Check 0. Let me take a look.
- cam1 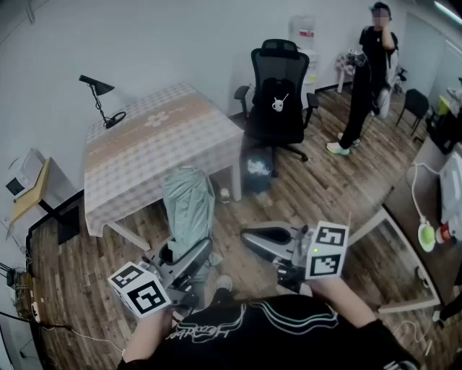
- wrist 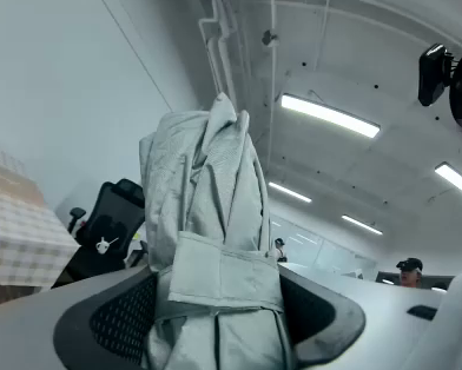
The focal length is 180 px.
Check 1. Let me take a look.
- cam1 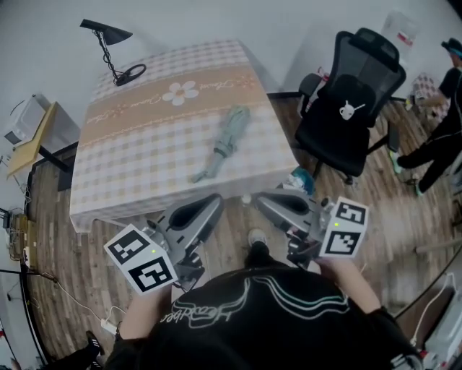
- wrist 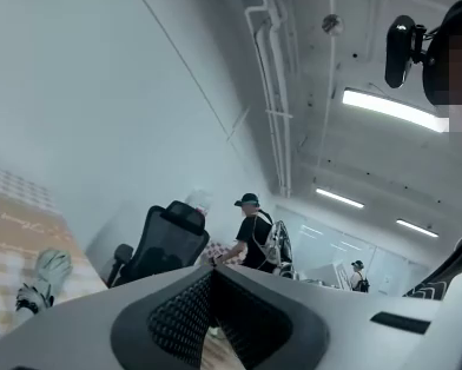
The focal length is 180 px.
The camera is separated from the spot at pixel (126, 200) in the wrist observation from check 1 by 127 cm.
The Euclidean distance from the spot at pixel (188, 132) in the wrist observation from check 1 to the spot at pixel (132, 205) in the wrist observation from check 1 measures 85 cm.
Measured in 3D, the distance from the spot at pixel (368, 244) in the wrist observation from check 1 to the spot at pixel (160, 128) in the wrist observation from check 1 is 557 cm.
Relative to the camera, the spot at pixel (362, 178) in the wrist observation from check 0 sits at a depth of 343 cm.
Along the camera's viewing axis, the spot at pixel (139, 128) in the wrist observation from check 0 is 171 cm out.
